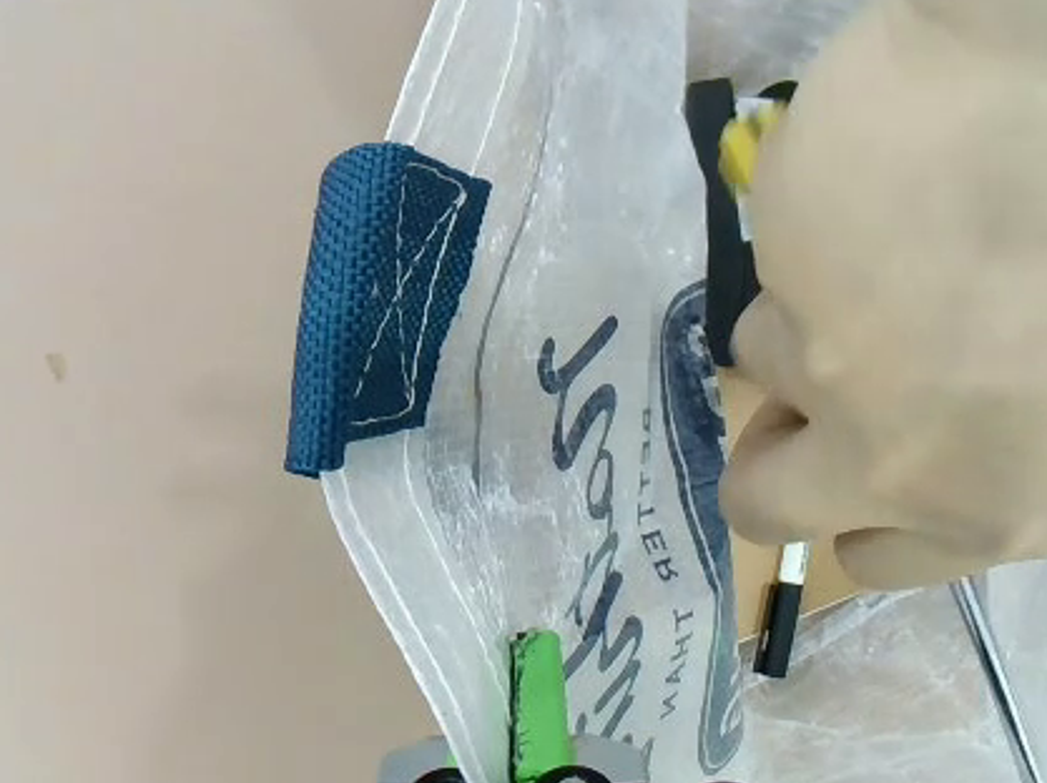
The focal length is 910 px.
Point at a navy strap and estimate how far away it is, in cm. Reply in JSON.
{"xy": [375, 302], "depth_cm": 10.6}
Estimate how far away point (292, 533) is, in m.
0.365
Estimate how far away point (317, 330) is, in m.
0.103
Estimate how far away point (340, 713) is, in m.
0.371
